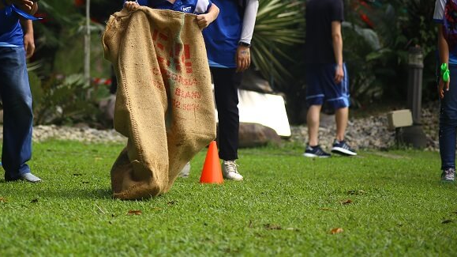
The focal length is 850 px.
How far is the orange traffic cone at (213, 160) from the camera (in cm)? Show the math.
Edges: (212, 141), (212, 184)
Physical size ~ 30.7 cm
Apparent size = 184 - 141 = 43 px
Depth = focal length * physical size / apparent size = 850 * 30.7 / 43 = 606.9 cm
